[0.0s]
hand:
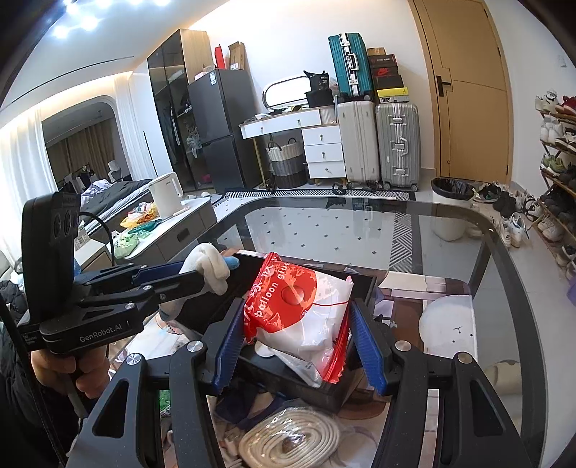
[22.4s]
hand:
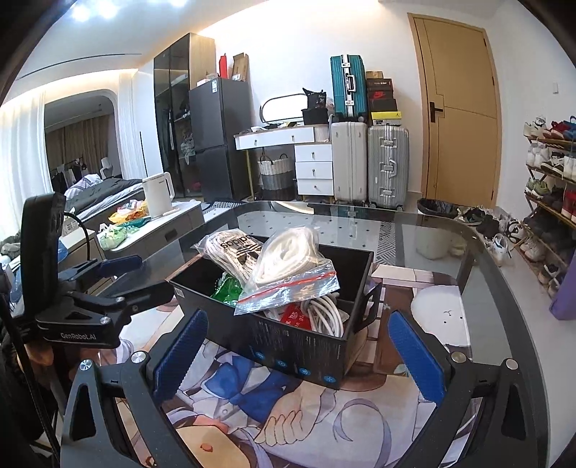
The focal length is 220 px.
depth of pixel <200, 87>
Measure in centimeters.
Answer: 176.0
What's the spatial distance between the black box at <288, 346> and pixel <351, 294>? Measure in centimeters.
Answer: 12.2
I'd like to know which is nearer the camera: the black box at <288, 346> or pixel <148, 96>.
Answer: black box at <288, 346>
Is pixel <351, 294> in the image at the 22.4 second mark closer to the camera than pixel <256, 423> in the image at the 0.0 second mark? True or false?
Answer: false
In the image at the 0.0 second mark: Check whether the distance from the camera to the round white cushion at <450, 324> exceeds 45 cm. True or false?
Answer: false
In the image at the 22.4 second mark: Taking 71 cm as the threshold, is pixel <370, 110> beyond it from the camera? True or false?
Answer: true
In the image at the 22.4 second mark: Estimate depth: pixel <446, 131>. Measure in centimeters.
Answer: 161.4
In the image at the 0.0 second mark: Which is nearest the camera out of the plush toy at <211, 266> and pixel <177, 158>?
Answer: plush toy at <211, 266>
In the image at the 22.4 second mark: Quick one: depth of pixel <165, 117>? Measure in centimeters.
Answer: 218.7
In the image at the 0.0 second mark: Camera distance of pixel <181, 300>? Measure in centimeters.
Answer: 18.3
